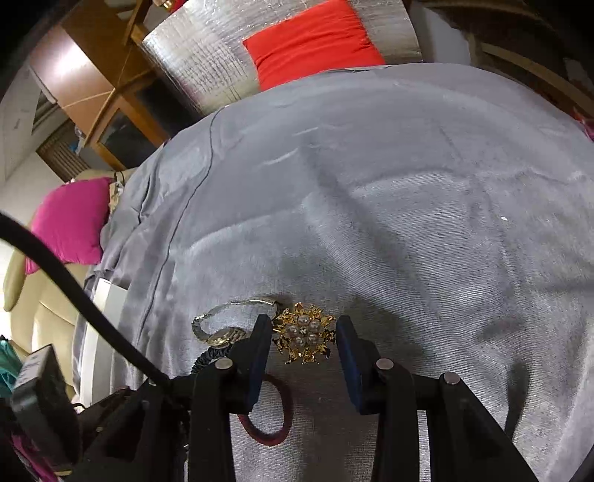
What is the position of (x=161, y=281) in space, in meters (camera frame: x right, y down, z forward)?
(-0.215, 0.031, 0.304)

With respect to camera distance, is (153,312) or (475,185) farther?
(153,312)

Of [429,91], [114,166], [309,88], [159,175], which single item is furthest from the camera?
[114,166]

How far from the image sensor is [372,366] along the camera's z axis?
0.077 meters

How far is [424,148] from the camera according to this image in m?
0.191

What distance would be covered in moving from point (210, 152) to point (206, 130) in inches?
3.21

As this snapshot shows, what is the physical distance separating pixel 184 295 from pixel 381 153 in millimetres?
281

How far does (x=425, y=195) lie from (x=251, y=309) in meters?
0.176

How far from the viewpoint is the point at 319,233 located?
0.191 metres

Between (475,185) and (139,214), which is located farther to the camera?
(139,214)

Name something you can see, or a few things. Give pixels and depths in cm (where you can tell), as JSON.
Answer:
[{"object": "grey cloth", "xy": [408, 230], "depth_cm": 15.7}, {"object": "maroon band", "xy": [268, 415]}, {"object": "gold brooch", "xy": [304, 337], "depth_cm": 11.5}, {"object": "metal watch", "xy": [226, 326], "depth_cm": 19.1}]

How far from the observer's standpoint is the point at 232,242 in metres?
0.249

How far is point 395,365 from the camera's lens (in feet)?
0.246

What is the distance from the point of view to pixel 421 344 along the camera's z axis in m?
0.111

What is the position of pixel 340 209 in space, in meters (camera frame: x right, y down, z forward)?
(0.034, -0.044, 0.189)

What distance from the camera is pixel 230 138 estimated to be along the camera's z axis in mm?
469

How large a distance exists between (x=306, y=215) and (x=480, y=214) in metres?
0.154

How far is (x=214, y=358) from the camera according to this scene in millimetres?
178
